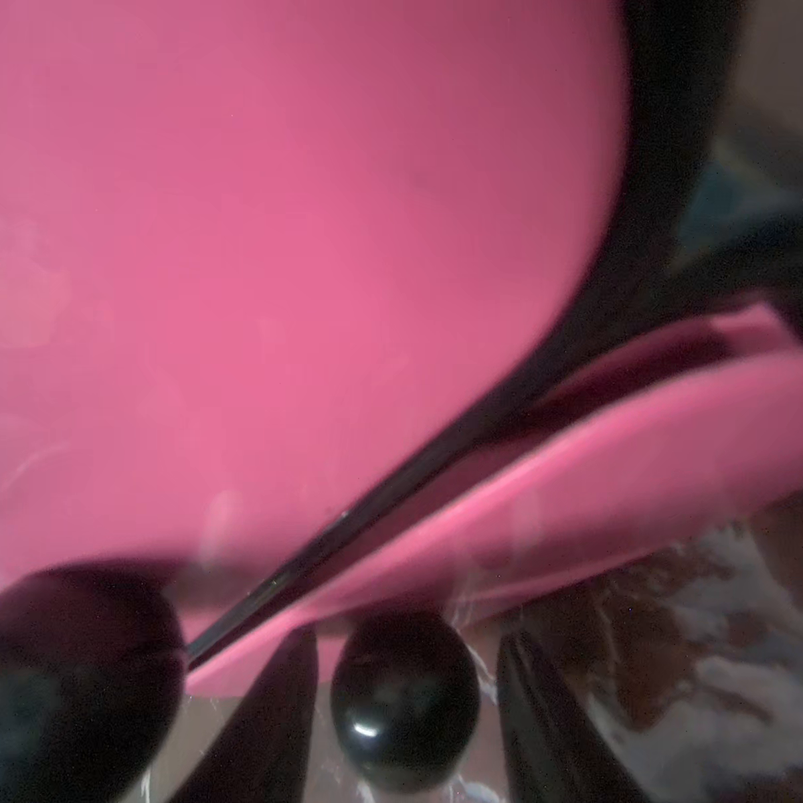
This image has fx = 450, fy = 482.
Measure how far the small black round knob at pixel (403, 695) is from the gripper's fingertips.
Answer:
Around 1.7 cm
